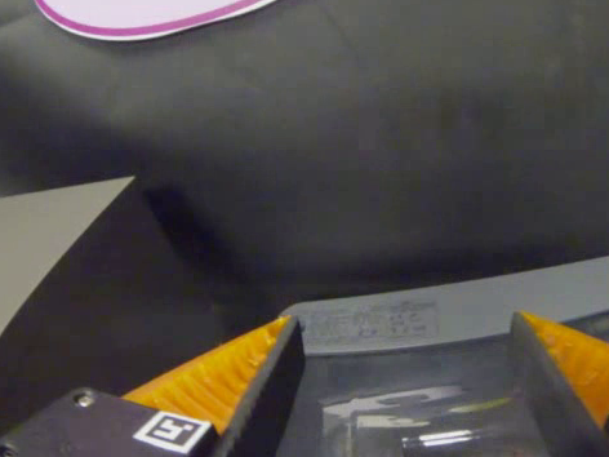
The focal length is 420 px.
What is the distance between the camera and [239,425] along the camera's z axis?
9.6cm

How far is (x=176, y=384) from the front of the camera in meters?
0.11

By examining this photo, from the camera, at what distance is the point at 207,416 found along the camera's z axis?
98 mm

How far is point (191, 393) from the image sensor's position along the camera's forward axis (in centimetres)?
11.0

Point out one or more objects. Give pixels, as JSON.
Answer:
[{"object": "light grey strip", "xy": [381, 319]}, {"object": "washer", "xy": [465, 448]}]

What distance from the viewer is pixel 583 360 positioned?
0.336ft

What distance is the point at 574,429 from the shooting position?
7.5 cm

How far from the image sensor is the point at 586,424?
73mm
